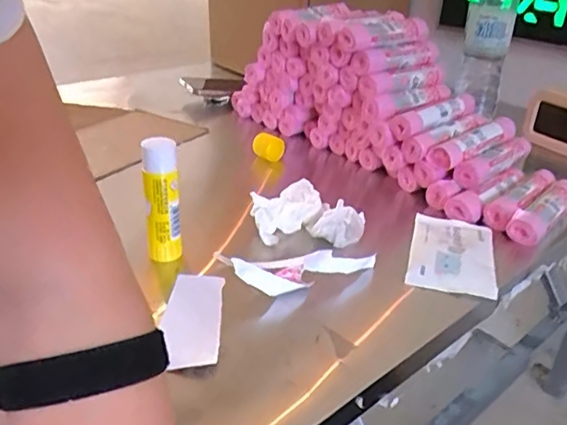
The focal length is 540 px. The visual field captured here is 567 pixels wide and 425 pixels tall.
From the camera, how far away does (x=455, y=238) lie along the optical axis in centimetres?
51.9

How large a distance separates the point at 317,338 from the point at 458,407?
32.8 cm

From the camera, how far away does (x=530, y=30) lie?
898 mm

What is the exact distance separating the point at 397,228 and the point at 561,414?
0.596 metres

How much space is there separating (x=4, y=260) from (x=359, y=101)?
0.496m

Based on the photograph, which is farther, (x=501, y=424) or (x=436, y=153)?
(x=501, y=424)

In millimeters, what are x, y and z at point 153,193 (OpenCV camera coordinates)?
(-107, -16, 448)

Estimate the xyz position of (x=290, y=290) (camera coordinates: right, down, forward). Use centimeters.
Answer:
(0.5, 6.3, 43.9)

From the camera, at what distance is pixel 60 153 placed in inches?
9.57

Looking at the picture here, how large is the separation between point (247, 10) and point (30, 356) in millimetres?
849

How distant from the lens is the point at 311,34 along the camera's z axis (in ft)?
2.144

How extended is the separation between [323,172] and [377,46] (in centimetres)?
19.0

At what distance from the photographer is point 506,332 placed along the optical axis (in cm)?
114.5

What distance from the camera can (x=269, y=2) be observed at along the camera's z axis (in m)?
0.914

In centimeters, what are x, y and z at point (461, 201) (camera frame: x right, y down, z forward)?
(18.6, -1.1, 56.9)

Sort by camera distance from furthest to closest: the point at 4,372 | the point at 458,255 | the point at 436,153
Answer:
the point at 436,153 → the point at 458,255 → the point at 4,372

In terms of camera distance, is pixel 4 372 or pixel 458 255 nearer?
pixel 4 372

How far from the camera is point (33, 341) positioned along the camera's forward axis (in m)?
0.230

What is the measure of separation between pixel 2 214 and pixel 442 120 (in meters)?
0.522

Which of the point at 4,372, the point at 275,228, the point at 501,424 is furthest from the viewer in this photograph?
the point at 501,424

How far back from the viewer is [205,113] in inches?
36.80

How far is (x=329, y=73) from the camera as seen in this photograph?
0.664 metres

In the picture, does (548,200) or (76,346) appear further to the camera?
(548,200)
